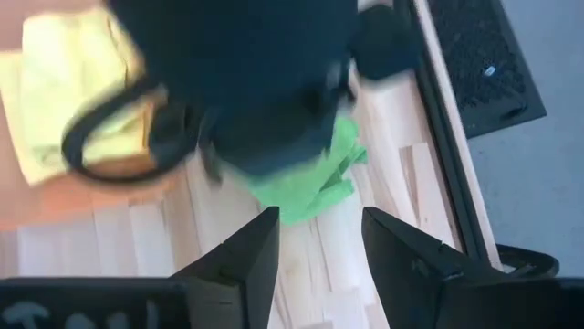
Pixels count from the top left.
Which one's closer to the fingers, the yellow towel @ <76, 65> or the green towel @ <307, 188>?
green towel
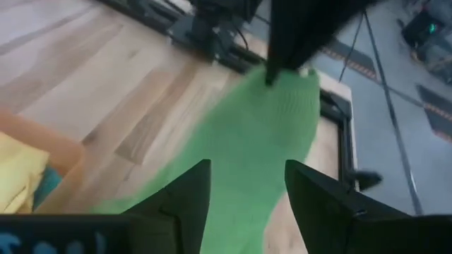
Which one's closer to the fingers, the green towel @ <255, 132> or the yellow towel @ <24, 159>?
green towel
